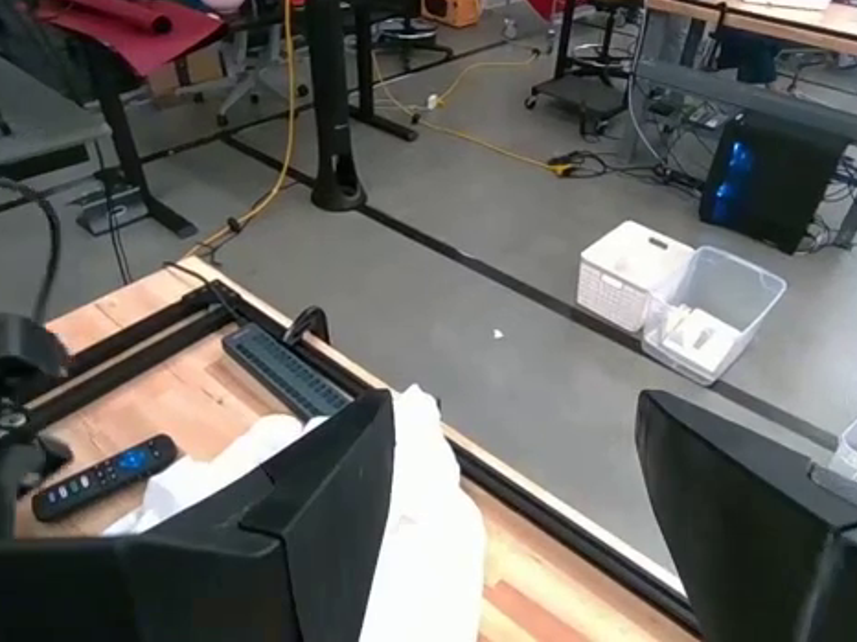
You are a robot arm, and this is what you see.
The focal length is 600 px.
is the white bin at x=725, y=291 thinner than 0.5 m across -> yes
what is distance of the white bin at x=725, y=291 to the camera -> 2.34 m
